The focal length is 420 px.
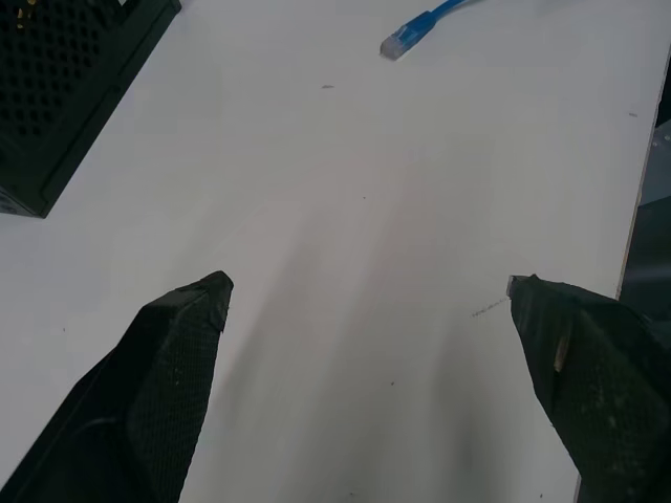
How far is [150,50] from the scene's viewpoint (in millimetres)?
264

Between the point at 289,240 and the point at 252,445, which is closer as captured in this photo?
the point at 252,445

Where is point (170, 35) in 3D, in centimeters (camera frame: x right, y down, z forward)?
(-11.1, -14.7, 27.3)

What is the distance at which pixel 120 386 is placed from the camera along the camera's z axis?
0.060 m

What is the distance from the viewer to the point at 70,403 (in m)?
0.059

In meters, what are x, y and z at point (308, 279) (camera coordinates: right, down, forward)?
(-0.012, 0.011, 0.177)

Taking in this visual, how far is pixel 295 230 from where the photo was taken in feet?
0.622

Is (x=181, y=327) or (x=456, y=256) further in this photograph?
(x=456, y=256)

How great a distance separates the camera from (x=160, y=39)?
10.71 inches

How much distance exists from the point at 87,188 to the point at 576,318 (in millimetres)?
233

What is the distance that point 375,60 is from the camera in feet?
0.770

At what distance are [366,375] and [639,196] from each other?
0.144 meters

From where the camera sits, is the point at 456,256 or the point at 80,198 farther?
the point at 80,198

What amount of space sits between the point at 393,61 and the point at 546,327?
0.194 m

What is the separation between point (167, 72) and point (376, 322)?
0.207m

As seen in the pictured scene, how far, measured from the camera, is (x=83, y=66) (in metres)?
0.214

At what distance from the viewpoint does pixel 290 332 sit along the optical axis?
16.7cm

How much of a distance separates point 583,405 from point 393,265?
108 millimetres

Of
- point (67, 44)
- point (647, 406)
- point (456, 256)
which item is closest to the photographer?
point (647, 406)

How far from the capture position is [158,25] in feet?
0.872

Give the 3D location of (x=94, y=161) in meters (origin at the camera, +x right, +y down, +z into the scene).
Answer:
(-0.134, -0.051, 0.228)

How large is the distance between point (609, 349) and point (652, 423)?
0.038ft

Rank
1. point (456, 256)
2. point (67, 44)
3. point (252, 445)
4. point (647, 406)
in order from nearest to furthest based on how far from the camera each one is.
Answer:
point (647, 406)
point (252, 445)
point (456, 256)
point (67, 44)
